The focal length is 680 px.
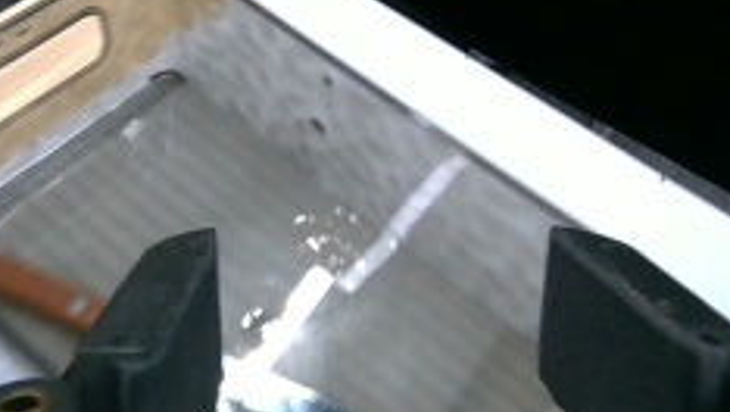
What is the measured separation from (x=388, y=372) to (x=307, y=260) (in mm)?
60

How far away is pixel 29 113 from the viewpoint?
0.283 m

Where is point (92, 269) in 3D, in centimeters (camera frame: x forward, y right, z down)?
(27.6, -11.4, 2.7)

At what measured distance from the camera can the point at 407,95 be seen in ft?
1.205

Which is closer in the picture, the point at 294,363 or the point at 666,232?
the point at 294,363

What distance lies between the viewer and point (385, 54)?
0.380 m

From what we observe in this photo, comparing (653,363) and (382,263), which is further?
(382,263)

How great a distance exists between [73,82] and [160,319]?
0.825 feet

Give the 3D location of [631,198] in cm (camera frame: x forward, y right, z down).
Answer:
(34.9, 13.4, -0.4)

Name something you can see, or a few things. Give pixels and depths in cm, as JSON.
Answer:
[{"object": "bin floor", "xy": [135, 151], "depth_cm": 31.1}]

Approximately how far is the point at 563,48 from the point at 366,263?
2.892ft

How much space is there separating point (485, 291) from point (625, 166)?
12.2 centimetres

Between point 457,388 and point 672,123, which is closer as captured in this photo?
point 457,388

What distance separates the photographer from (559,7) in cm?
103.6

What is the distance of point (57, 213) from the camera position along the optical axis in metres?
0.287

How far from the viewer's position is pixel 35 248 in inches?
10.90

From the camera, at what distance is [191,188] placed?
30.5 centimetres

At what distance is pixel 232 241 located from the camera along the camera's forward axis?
11.58 inches
